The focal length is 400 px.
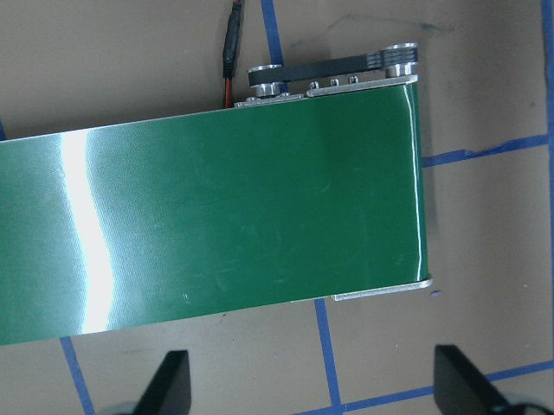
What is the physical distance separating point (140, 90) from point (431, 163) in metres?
0.27

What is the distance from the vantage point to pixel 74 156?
0.28 meters

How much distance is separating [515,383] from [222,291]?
34.3 cm

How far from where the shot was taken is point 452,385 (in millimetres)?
130

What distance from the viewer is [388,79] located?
0.28 meters

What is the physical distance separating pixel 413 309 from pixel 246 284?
18.9cm

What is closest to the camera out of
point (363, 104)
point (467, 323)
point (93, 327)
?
point (363, 104)

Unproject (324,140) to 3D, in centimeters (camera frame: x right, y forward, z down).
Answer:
(3.0, 28.8, -4.6)

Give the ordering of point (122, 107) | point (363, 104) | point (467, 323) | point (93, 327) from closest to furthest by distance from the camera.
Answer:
point (363, 104), point (93, 327), point (122, 107), point (467, 323)

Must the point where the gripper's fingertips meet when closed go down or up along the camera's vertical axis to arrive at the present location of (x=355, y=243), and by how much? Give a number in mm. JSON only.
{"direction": "up", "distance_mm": 30}

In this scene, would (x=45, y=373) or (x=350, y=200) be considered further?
(x=45, y=373)

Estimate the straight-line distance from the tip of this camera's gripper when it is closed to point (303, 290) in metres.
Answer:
0.15

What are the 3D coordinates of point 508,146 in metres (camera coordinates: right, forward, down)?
(0.209, 0.369, -0.054)

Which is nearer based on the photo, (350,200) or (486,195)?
(350,200)

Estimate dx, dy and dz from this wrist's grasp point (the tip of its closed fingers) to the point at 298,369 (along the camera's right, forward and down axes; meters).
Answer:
(0.005, 0.245, 0.107)

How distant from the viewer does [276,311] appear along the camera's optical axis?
390mm

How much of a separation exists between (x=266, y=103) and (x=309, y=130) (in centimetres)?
3.6

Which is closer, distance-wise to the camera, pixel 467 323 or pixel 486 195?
pixel 486 195

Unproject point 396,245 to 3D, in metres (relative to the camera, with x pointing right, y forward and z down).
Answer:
(0.088, 0.310, 0.032)

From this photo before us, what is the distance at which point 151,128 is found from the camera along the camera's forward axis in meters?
0.28

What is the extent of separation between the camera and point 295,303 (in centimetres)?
38.9

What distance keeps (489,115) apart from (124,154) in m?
0.31

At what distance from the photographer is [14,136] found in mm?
336

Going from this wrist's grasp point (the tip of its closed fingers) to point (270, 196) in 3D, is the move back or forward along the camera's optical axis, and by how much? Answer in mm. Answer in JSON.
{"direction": "forward", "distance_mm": 135}

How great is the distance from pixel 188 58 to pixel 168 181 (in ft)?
0.38

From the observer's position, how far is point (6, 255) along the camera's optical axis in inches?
11.47

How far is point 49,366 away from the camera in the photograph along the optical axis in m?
0.39
